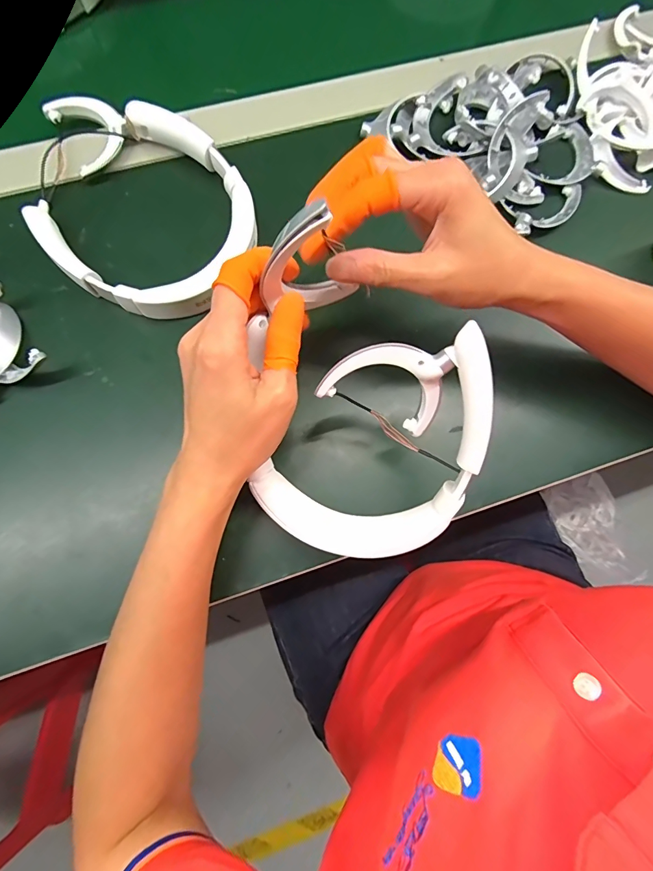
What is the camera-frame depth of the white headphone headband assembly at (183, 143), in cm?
31.3
